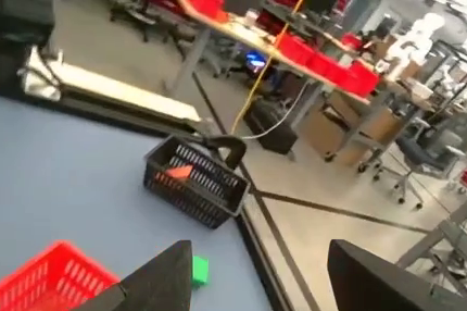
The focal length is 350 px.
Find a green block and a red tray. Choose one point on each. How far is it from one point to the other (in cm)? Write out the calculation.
Green block: at (201, 262), depth ≈ 43.3 cm
Red tray: at (62, 278), depth ≈ 32.6 cm
Difference across the image ≈ 12.3 cm
Depth difference = 43.3 - 32.6 = 10.7 cm
Straight-line distance = √(difference across the image² + depth difference²) = √(12.3² + 10.7²) = 16.3 cm
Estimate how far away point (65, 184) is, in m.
0.449
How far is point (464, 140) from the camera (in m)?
3.506
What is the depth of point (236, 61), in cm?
403.3
